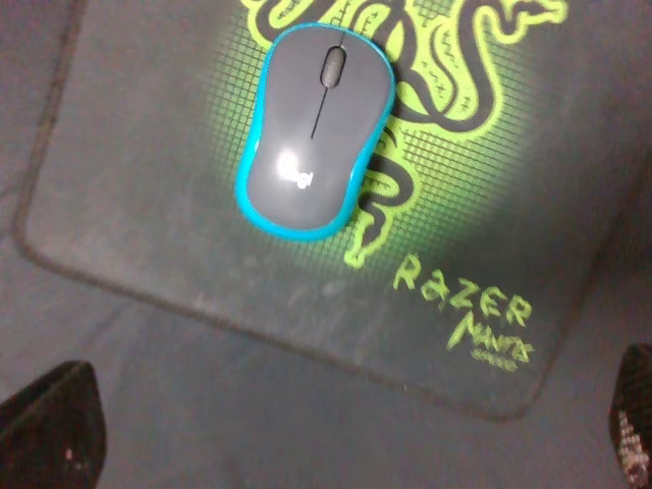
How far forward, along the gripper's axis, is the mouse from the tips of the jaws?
134 mm

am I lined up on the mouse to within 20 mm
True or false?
false

